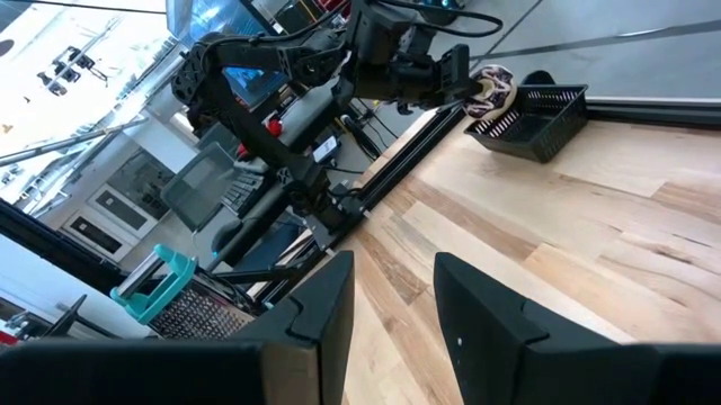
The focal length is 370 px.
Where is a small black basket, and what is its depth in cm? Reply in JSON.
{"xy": [519, 125], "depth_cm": 60.5}
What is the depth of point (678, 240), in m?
0.325
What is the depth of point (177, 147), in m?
4.803
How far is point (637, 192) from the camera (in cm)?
38.3
